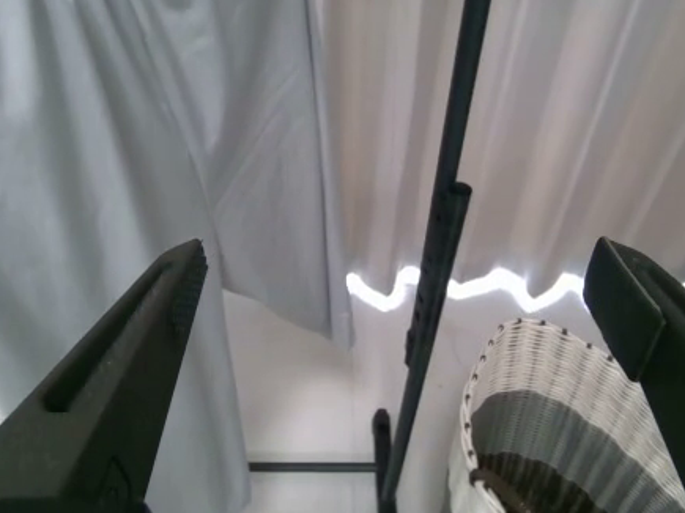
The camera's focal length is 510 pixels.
What's the distance from my viewpoint to the spot at (484, 411)?
~33.6 in
Of the spot at (540, 104) and the spot at (553, 402), is the latter farther from the camera? (yes/no)
no
What's the range from the camera to the spot at (671, 131)?
~43.9 in
Camera-to-spot at (340, 362) range?
~50.3 in
Q: distance between the spot at (484, 411) and the spot at (553, 402)?
~4.7 in
What distance is the spot at (265, 446) from the camera at?
~42.9 in
Give me the depth of the spot at (569, 158).
~45.9 in
